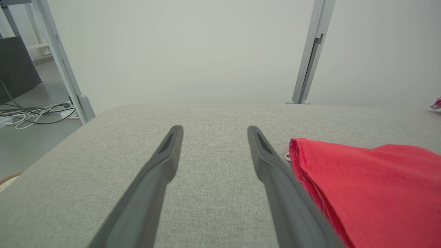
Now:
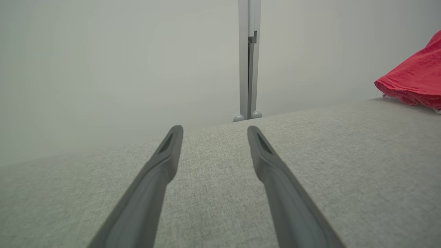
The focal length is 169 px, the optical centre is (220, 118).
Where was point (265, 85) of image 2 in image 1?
[320, 80]
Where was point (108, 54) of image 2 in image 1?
[208, 39]
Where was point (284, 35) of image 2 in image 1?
[347, 40]
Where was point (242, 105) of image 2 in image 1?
[295, 93]
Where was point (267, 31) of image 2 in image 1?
[333, 35]
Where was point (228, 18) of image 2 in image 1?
[302, 21]
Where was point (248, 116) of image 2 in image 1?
[299, 102]
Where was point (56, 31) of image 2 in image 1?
[179, 19]
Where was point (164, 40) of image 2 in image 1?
[248, 34]
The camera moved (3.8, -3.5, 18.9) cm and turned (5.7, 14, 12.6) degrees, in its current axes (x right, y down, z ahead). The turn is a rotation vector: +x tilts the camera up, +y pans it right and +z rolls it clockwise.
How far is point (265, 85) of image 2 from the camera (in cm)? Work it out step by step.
Same point in image 1: (320, 80)
Lens distortion: small
Corrected for the turn = (320, 80) rotated by (-5.7, -14, -12.6) degrees = (262, 86)
Shift in x = 262 - 265 = -3 px, too small to triangulate
Depth by eye ≈ 58.3 cm
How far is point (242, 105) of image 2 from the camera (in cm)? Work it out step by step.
Same point in image 1: (295, 93)
Lens distortion: small
Corrected for the turn = (295, 93) rotated by (-5.7, -14, -12.6) degrees = (245, 101)
Shift in y = 101 - 105 = -4 px, too small to triangulate
Depth by eye ≈ 59.2 cm
